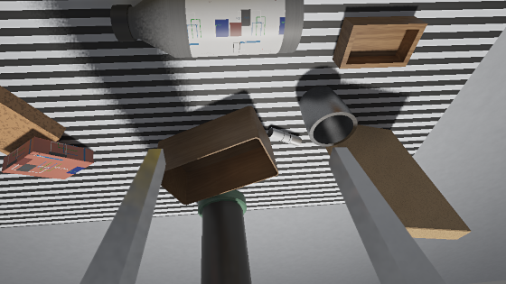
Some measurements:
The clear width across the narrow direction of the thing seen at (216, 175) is 7.9 cm.
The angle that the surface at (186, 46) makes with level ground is 20°.
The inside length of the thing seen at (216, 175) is 14.3 cm.
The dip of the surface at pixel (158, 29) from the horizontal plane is 31°.
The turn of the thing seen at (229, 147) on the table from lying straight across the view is 21°.
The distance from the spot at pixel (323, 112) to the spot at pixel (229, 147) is 11.3 cm.
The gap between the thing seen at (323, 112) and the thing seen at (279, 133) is 3.6 cm.
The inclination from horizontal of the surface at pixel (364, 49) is 0°.
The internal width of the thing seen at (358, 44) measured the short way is 3.7 cm.
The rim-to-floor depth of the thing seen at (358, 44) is 1.6 cm.
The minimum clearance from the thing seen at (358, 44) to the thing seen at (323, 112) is 3.4 cm.
